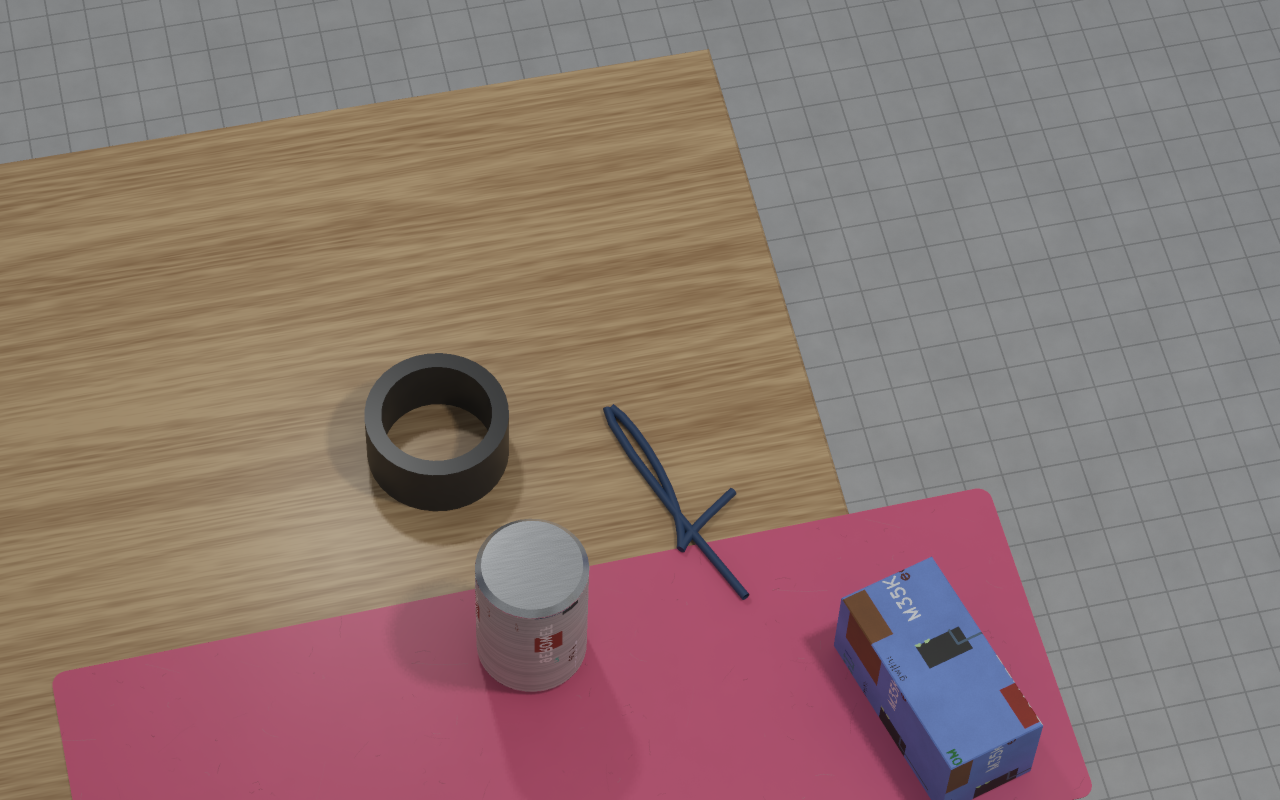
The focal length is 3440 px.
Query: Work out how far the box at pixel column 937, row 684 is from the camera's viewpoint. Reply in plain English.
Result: Close to 2.23 m.
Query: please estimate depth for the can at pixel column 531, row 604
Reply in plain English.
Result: Looks like 2.20 m.
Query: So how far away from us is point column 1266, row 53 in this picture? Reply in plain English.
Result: Around 3.53 m.
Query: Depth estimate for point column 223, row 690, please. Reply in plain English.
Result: It's about 2.29 m away.
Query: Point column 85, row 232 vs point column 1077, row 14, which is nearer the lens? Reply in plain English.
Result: It looks like point column 85, row 232 is nearer.
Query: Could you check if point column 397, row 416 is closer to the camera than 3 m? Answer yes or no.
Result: Yes
